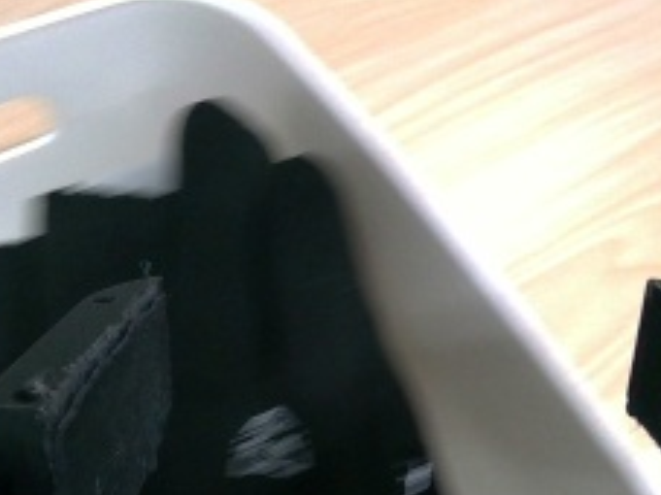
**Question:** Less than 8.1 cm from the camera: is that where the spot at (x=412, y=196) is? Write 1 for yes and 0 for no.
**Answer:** 0

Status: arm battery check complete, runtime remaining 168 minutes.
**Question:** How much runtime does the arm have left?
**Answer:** 168 minutes

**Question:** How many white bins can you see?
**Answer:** There is one white bin.

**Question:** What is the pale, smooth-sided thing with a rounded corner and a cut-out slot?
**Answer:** A white plastic bin

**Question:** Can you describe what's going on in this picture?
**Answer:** A white bin with a rounded corner sits on a light wood-grain surface, with several dark items inside it. Two long black shapes with rounded ends stretch into the bin, and a dark, rough-edged blocky piece is at the lower left. Part of another black object shows at the right edge, and the picture is a bit blurry.

